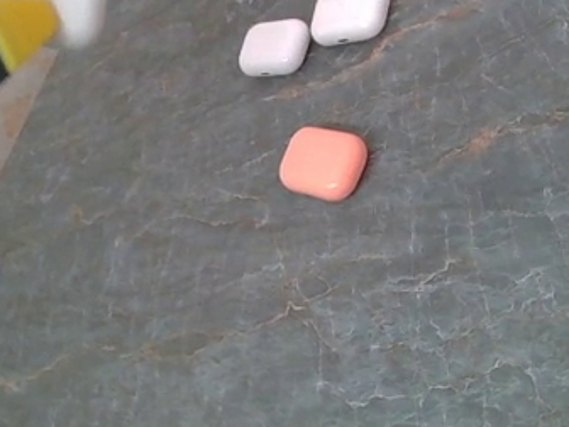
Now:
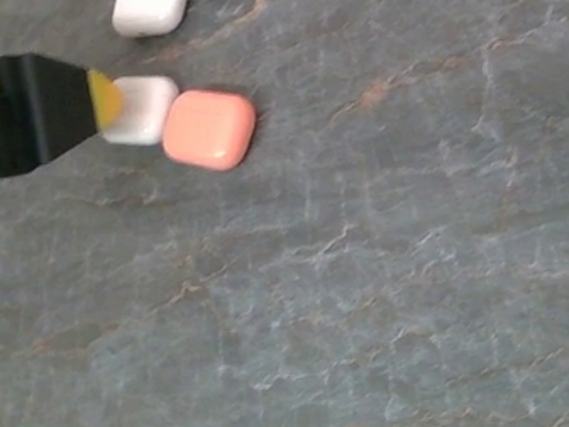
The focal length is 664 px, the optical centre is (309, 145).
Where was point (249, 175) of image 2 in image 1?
[358, 207]
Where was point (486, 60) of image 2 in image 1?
out of view
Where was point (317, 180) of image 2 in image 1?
[423, 216]
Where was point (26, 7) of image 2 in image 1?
[157, 45]
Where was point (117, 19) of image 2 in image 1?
[243, 60]
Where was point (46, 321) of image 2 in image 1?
[155, 327]
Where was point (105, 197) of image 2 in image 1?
[219, 219]
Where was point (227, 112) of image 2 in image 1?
[341, 149]
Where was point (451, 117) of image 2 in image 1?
[556, 166]
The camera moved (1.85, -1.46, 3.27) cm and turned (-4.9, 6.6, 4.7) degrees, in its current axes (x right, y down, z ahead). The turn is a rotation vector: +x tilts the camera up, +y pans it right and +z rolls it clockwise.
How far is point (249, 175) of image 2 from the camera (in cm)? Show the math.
Same point in image 1: (358, 207)
Lens distortion: small
With the camera's turn undone = (358, 207) rotated by (4.9, -6.6, -4.7) degrees = (284, 149)
Disparity in x = 284 - 249 = 35 px
Pixels from centre = 284 - 309 = -25 px
Depth = (focal length * move right - pixels from centre * move ahead) / disparity = (664 * 1.85 - (-25) * 3.27) / 35 = (1228.4 - (-81.75)) / 35 = 1310.15 / 35 = 37.4 cm
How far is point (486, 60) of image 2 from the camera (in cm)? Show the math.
Same point in image 1: out of view, so can't triangulate
Depth ≈ 32.4 cm
